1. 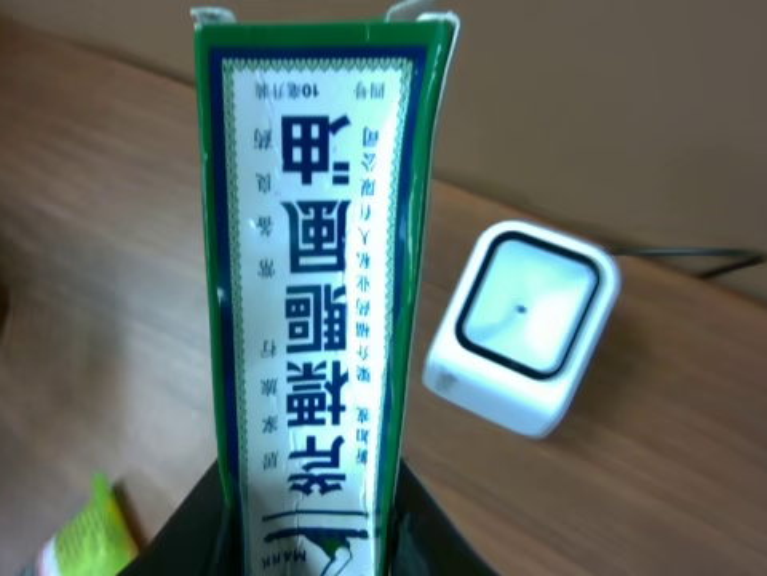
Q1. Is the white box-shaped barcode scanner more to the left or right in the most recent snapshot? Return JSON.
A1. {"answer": "right"}

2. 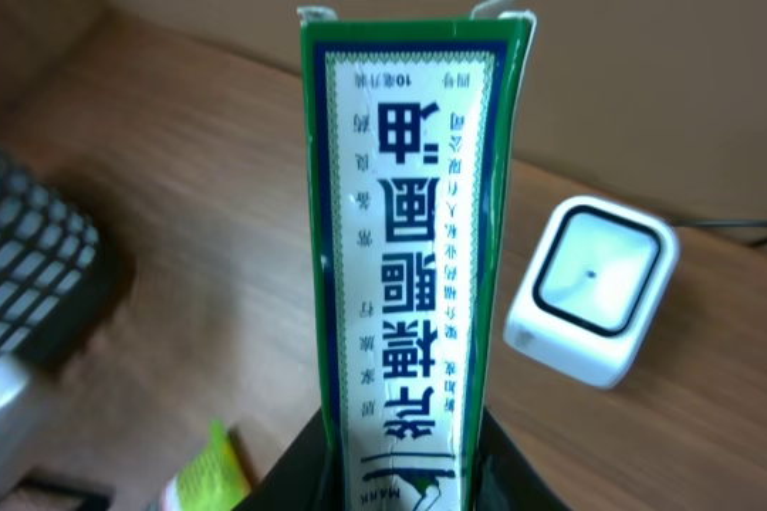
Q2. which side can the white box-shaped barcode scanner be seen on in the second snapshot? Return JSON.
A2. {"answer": "right"}

